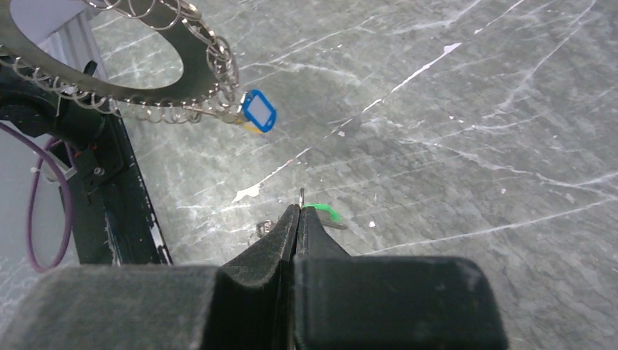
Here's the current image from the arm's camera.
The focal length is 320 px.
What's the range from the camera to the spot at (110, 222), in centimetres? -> It's 42.0 cm away.
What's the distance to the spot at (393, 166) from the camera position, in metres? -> It's about 0.344 m away.
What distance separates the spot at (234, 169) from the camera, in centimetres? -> I'd say 39.8 cm.
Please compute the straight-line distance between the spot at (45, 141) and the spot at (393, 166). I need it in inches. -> I get 21.7 in.
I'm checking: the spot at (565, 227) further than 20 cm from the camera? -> Yes
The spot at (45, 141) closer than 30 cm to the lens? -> No
